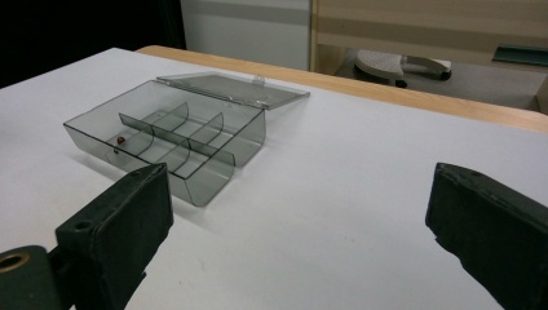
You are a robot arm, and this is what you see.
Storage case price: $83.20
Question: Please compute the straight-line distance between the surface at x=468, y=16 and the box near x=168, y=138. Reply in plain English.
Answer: 135 centimetres or so.

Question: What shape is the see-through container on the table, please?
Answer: The container is rectangular.

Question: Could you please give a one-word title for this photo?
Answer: Workspace

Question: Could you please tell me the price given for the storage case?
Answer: The storage case is priced at $83.20.

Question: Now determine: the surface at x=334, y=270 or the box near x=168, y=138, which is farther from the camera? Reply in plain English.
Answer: That's the box near x=168, y=138.

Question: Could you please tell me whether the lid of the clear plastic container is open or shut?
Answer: The lid of the container is open.

